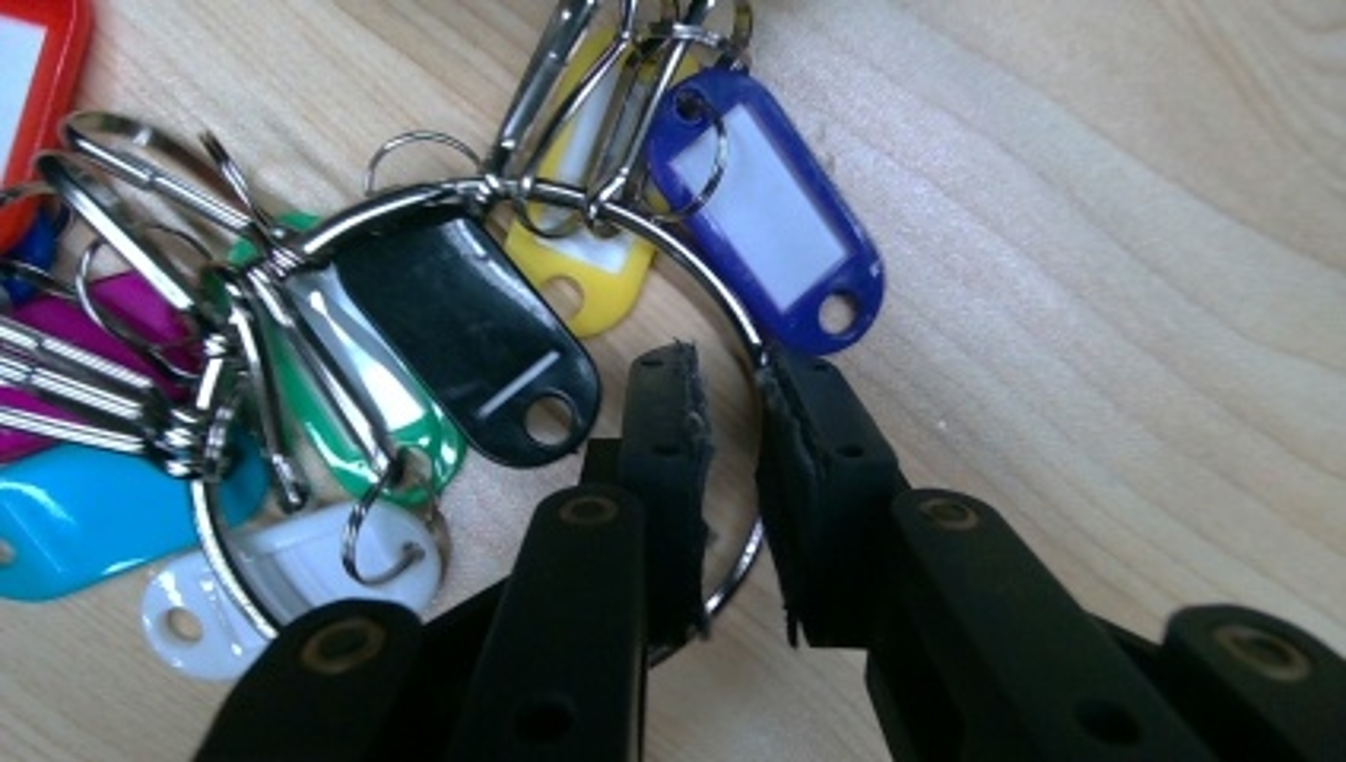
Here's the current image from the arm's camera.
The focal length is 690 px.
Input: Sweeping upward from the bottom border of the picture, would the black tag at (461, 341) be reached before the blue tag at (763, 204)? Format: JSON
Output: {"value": "yes"}
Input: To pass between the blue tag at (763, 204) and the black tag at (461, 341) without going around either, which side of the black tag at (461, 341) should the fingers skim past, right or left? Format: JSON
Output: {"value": "right"}
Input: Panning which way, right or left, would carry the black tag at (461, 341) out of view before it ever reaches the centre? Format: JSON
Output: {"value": "right"}
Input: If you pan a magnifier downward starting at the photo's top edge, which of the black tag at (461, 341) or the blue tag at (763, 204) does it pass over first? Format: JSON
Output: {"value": "the blue tag"}
